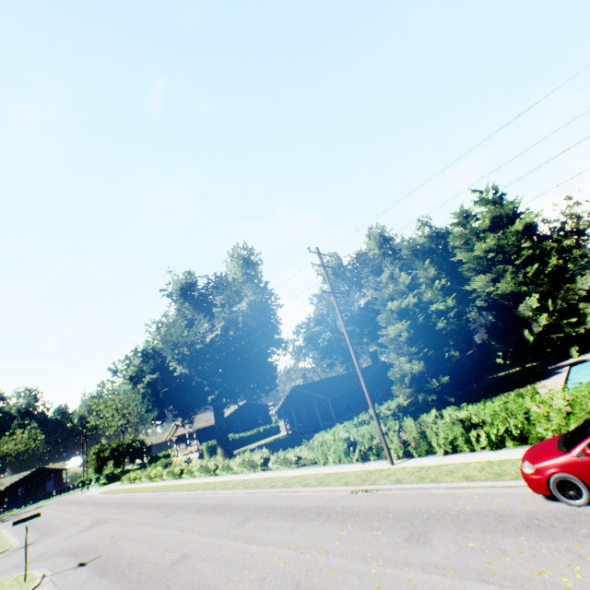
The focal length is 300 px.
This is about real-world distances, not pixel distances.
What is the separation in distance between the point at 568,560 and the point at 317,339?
45.3m

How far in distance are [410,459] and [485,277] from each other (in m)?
34.3

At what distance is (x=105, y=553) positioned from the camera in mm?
13805

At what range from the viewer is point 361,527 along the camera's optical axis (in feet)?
29.3

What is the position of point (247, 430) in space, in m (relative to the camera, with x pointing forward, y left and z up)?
(51.53, 8.29, -23.75)

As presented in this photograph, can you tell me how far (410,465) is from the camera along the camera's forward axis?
513 inches

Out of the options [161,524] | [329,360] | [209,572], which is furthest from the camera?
[329,360]

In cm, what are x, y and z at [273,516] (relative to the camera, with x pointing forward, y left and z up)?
(1208, 89, -908)

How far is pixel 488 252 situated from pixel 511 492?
128 ft

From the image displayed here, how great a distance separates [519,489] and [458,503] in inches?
68.5

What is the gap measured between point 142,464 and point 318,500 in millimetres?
76343

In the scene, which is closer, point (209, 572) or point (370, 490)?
point (209, 572)

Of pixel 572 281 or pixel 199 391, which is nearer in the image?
pixel 199 391

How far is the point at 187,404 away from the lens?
34094mm

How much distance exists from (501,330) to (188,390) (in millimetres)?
38692

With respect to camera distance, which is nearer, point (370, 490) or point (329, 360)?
point (370, 490)

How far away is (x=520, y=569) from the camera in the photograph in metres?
5.53

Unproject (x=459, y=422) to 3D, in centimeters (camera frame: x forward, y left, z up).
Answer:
(1266, -706, -548)

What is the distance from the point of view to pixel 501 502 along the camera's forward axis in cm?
800

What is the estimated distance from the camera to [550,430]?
11141 millimetres

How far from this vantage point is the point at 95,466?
51656 mm

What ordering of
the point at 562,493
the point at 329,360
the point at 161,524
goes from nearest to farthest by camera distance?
the point at 562,493 → the point at 161,524 → the point at 329,360

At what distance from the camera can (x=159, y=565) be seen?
1062cm
